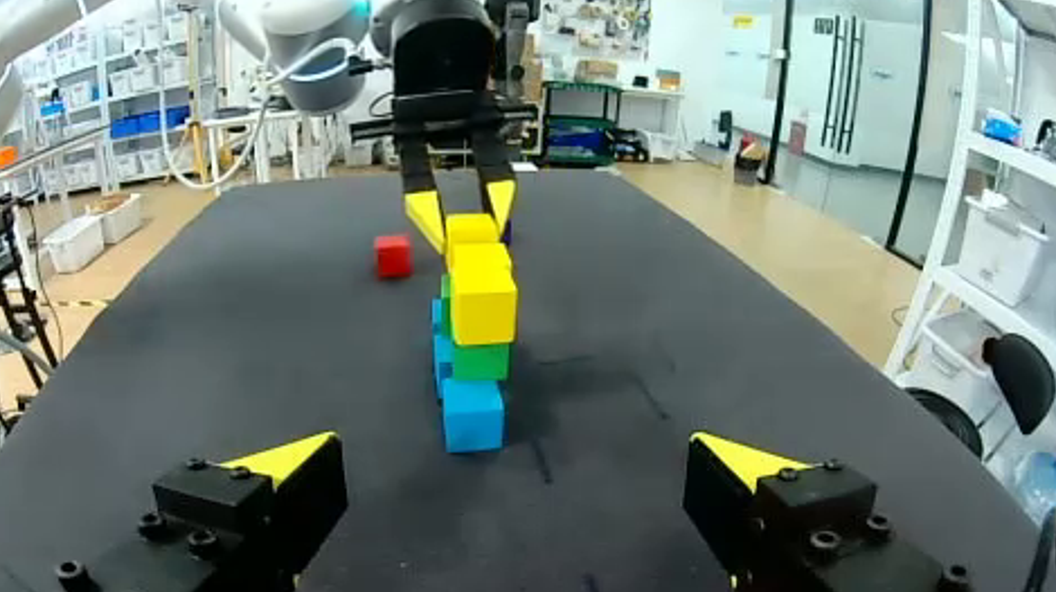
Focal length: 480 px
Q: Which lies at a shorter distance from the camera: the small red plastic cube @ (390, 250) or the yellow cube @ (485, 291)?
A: yellow cube
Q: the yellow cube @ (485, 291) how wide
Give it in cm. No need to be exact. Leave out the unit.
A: 3
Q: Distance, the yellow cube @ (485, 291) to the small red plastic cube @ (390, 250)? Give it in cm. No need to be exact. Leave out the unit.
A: 22
